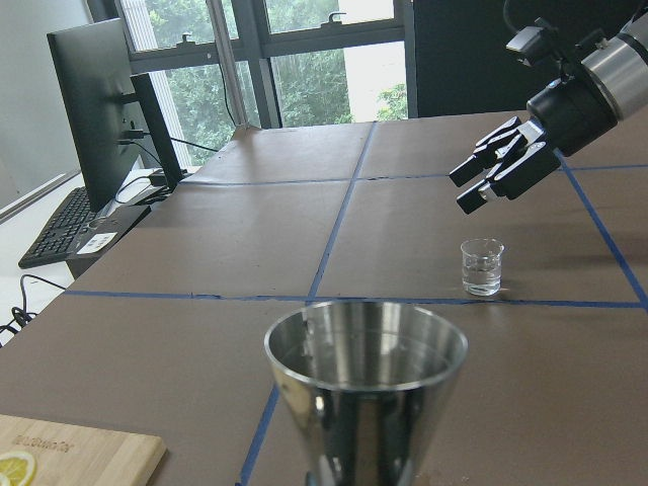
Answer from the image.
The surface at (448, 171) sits 0.93 m from the camera.
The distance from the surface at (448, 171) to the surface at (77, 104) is 0.69 m.
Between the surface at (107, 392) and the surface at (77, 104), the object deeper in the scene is the surface at (77, 104).
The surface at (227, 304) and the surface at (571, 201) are 0.57 m apart.
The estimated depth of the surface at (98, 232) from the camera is 1.00 m.
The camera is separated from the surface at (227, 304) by 0.65 m.
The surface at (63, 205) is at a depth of 1.30 m.
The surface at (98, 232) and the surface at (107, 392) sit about 0.56 m from each other.
